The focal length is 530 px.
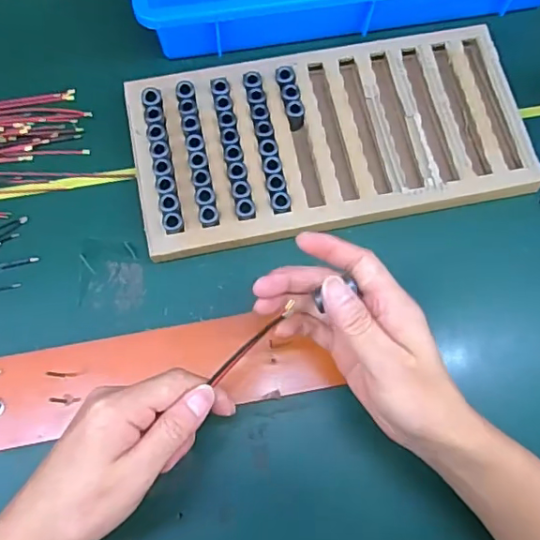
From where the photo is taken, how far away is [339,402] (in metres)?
0.441

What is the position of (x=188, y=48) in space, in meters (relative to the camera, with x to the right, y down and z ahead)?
(-0.079, -0.218, 0.515)

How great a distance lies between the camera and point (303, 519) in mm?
428

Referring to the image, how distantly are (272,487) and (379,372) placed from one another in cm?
16.5

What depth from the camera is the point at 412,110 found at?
49.5 centimetres

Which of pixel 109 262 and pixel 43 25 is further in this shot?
pixel 43 25

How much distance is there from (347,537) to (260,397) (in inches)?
4.86

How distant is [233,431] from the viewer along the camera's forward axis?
44.3cm

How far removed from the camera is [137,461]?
1.070ft

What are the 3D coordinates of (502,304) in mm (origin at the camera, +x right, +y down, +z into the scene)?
(208, 30, 475)

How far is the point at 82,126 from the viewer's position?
0.515 meters

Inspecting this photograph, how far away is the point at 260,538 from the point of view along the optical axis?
1.391 ft

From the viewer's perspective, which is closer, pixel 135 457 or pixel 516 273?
pixel 135 457

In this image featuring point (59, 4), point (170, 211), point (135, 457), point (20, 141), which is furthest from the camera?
point (59, 4)

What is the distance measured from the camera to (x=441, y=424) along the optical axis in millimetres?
330

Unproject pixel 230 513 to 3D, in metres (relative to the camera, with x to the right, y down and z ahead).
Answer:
(-0.031, 0.189, 0.430)

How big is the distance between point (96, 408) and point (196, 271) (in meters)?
0.176

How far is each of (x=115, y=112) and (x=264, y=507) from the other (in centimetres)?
38.1

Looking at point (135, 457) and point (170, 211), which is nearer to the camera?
point (135, 457)

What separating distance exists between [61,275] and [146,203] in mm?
99

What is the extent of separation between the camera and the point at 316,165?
479mm

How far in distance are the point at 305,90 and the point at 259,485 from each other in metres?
0.348

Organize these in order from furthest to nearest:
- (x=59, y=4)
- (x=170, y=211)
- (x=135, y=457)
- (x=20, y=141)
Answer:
1. (x=59, y=4)
2. (x=20, y=141)
3. (x=170, y=211)
4. (x=135, y=457)
